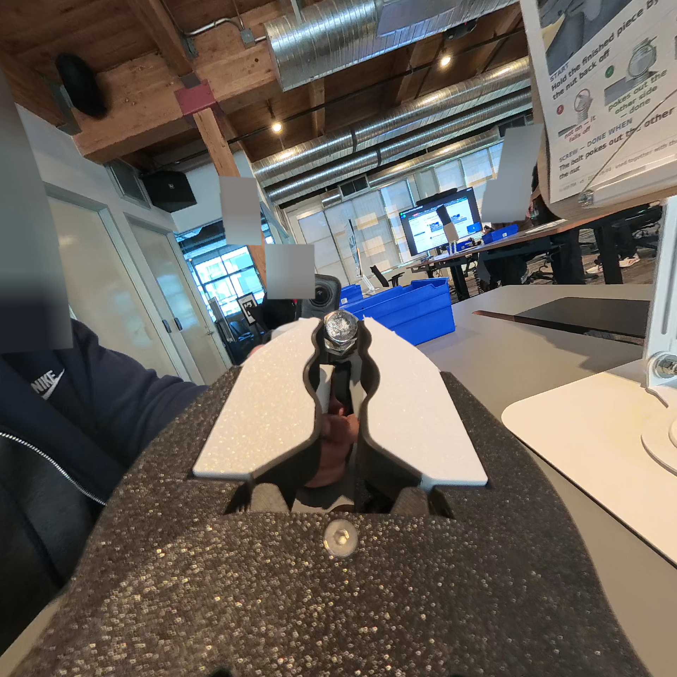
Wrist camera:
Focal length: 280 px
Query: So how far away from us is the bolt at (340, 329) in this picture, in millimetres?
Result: 139 millimetres
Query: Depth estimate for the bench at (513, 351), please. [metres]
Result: 0.375 metres
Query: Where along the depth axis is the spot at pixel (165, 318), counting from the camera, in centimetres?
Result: 315.7 centimetres
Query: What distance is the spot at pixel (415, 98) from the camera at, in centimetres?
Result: 461.0 centimetres
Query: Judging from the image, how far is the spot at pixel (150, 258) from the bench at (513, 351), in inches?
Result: 159.3 inches
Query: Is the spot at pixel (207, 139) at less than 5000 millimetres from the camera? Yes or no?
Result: yes
